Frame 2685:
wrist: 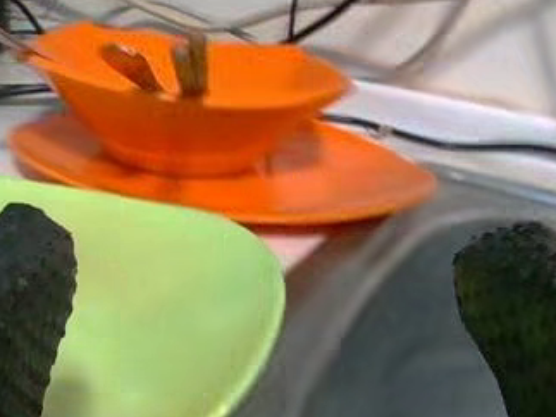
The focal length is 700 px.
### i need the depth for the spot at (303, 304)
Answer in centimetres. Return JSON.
{"answer_cm": 26.5}

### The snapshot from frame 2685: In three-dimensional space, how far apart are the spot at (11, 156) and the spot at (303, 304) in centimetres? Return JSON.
{"answer_cm": 20.4}

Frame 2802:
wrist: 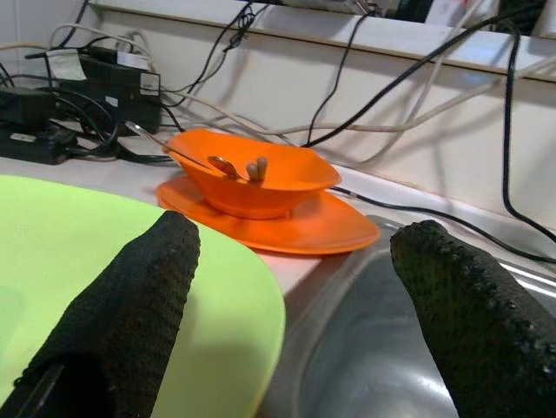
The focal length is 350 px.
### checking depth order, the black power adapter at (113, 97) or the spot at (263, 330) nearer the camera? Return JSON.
{"answer": "spot at (263, 330)"}

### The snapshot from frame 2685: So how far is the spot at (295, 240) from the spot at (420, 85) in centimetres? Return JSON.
{"answer_cm": 25.8}

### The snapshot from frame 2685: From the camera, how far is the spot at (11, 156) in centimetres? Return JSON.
{"answer_cm": 37.5}

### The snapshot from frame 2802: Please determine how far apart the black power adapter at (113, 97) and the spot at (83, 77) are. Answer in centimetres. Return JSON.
{"answer_cm": 5.4}

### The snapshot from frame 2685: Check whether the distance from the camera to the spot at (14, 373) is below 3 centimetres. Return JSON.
{"answer": false}

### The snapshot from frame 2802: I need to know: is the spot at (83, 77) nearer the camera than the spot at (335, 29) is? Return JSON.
{"answer": false}

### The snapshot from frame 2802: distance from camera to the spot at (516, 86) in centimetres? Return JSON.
{"answer_cm": 40.3}

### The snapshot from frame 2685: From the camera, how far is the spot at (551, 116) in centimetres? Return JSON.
{"answer_cm": 50.2}

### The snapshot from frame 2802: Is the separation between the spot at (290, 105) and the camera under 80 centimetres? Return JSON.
{"answer": true}

